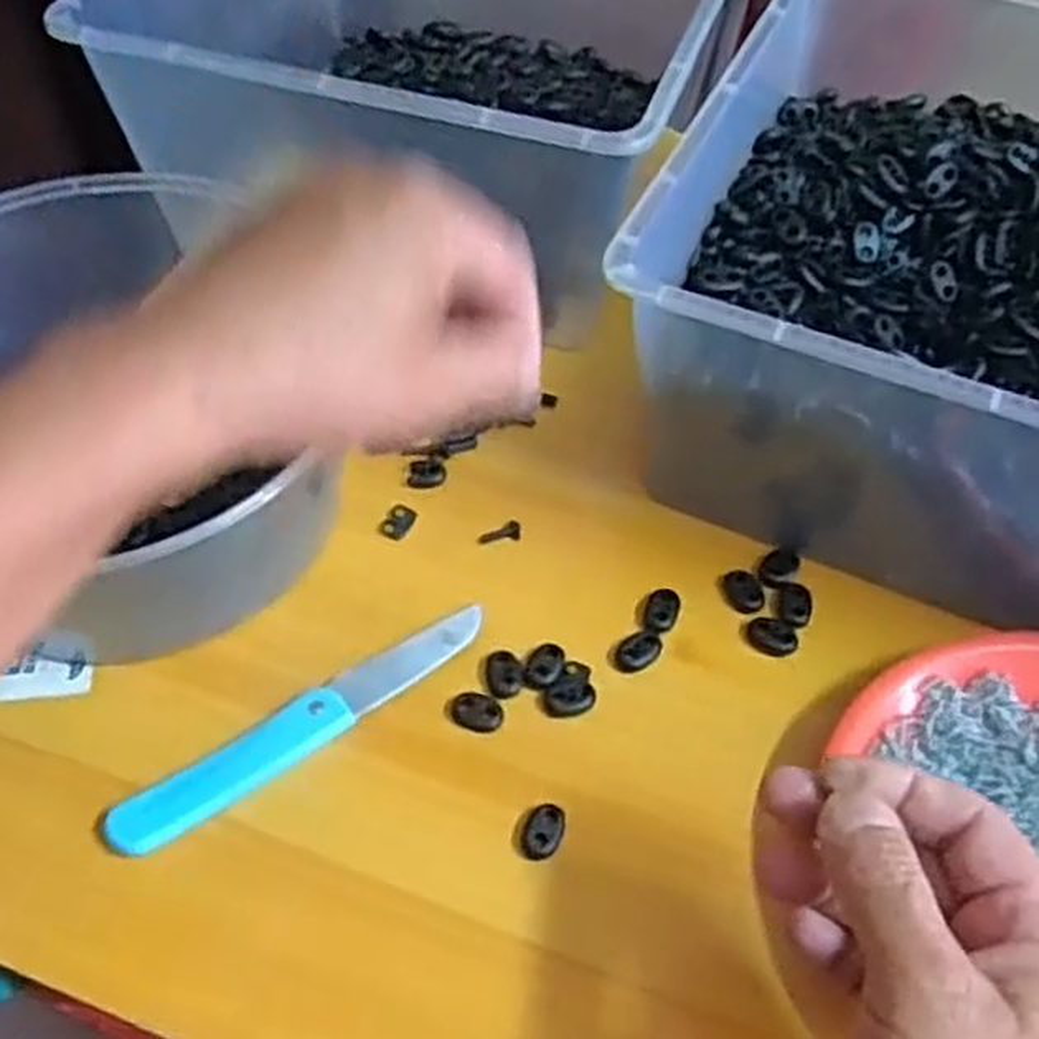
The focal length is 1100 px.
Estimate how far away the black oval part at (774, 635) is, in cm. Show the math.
Opposite edges: (744, 637), (798, 637)
Real size ≈ 2.4 cm
Size in the image = 798 - 744 = 54 px
Depth = focal length * real size / size in the image = 1100 * 2.4 / 54 = 48.9 cm
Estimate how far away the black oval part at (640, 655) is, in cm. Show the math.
Opposite edges: (613, 651), (661, 651)
Real size ≈ 2.1 cm
Size in the image = 661 - 613 = 48 px
Depth = focal length * real size / size in the image = 1100 * 2.1 / 48 = 48.1 cm
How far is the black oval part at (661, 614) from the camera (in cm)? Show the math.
Opposite edges: (661, 588), (661, 634)
Real size ≈ 2.0 cm
Size in the image = 634 - 588 = 46 px
Depth = focal length * real size / size in the image = 1100 * 2.0 / 46 = 47.8 cm
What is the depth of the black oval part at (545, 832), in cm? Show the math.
Opposite edges: (542, 804), (542, 861)
Real size ≈ 2.2 cm
Size in the image = 861 - 804 = 57 px
Depth = focal length * real size / size in the image = 1100 * 2.2 / 57 = 42.5 cm
